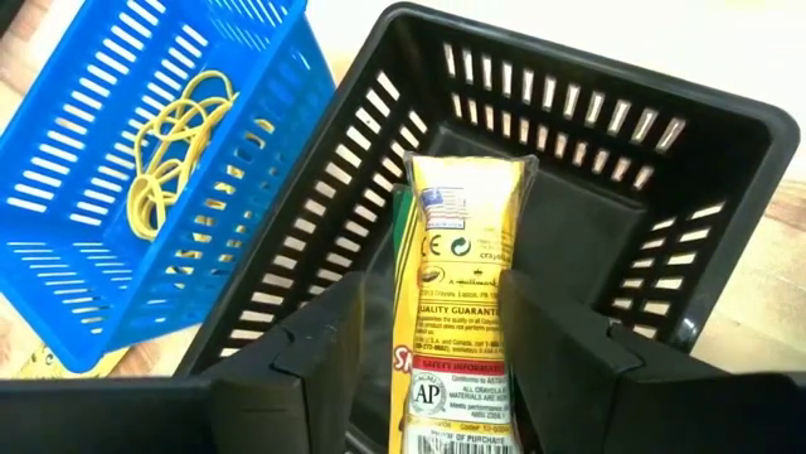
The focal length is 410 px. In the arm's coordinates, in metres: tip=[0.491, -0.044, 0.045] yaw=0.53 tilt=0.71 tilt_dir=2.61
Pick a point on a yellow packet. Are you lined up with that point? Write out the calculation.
Yellow packet: at (460, 290)
Going straight down, the gripper lands at: (442, 293)
Gap right in the image: about 0.004 m
Gap up in the image: about 0.001 m
Image right, in the arm's axes = (cos(yaw), sin(yaw)) = (cos(0.53), sin(0.53)) = (0.863, 0.506)
Image up, in the arm's axes = (-sin(yaw), cos(yaw)) = (-0.506, 0.863)
Move = gap right * image right + gap up * image up = 0.004 * (0.863, 0.506) + 0.001 * (-0.506, 0.863) = (0.003, 0.003) m
New position = tip + move = (0.491, -0.044) + (0.003, 0.003) = (0.494, -0.041) m
Distance to move = sqrt(0.003^2 + 0.003^2) = 0.004 m
Lined up (within 0.02 m)? 0.004 < 0.02, so yes
